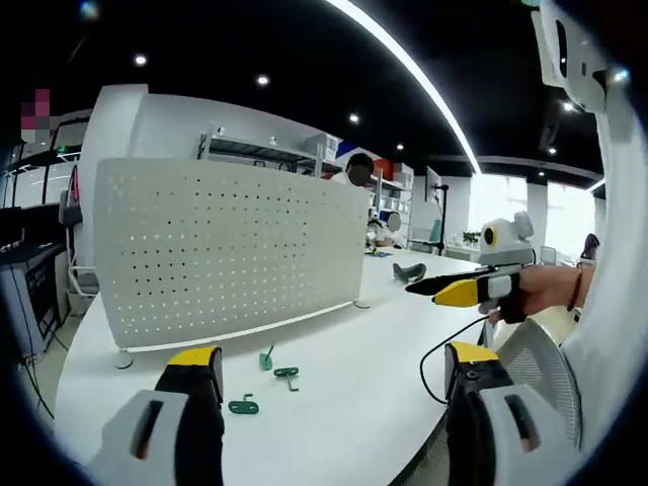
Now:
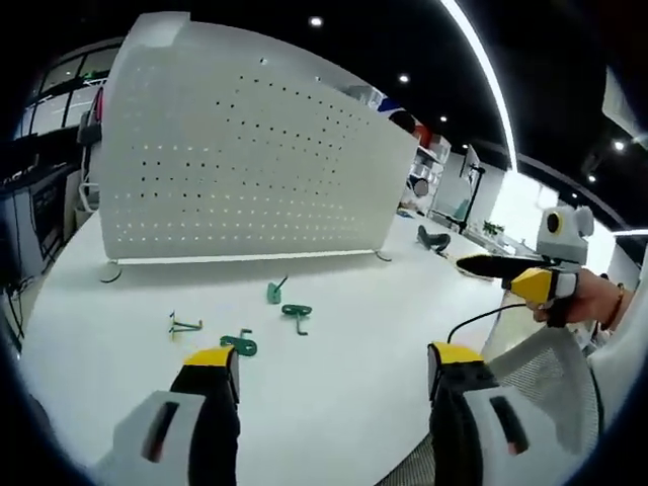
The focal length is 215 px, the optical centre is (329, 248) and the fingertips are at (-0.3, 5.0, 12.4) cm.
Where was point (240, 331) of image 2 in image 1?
[243, 395]
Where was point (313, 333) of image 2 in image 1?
[304, 389]
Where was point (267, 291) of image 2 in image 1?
[259, 360]
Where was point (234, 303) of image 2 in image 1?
[233, 374]
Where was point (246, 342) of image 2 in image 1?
[249, 404]
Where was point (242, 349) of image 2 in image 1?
[246, 408]
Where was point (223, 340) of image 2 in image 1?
[230, 406]
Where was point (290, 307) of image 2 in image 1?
[280, 370]
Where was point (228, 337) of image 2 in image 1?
[234, 402]
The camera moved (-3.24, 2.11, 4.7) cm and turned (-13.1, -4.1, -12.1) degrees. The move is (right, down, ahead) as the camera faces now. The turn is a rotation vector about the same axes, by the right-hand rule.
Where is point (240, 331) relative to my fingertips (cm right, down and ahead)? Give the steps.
In image 1: (243, 395)
Lens distortion: too large to triangulate
Estimated depth ≈ 24.7 cm
Right of the camera ≈ -11.5 cm
Down from the camera ≈ 10.8 cm
Offset = (right, down, depth) − fingertips = (-11.5, 10.8, 24.7) − (-0.3, 5.0, 12.4) = (-11.2, 5.8, 12.3) cm
Between the fingers? no
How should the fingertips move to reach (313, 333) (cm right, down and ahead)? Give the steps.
In image 1: (304, 389)
Lens distortion: too large to triangulate
Estimated depth ≈ 28.6 cm
Right of the camera ≈ -2.3 cm
Down from the camera ≈ 12.1 cm
Offset = (right, down, depth) − fingertips = (-2.3, 12.1, 28.6) − (-0.3, 5.0, 12.4) = (-2.0, 7.1, 16.2) cm
Between the fingers? no
